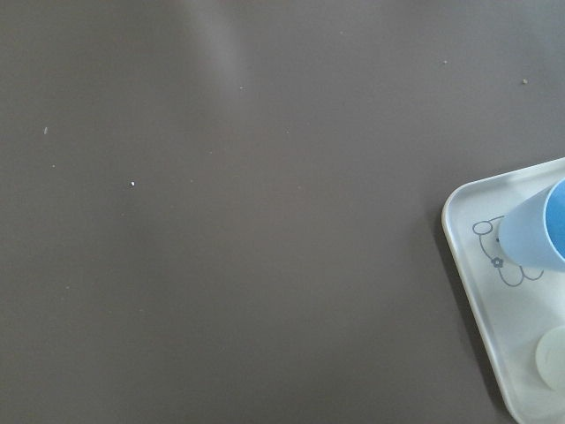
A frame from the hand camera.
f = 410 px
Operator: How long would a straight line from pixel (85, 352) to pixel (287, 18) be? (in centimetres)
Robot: Just about 36.8 centimetres.
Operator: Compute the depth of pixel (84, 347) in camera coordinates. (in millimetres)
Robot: Approximately 356 millimetres.
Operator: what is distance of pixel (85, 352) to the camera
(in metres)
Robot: I'd estimate 0.355 metres.
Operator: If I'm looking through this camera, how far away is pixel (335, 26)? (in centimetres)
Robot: The camera is 41.4 centimetres from pixel (335, 26).
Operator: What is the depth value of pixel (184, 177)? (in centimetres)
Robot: Its depth is about 38.4 centimetres.
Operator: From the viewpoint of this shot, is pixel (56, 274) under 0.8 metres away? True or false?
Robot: true
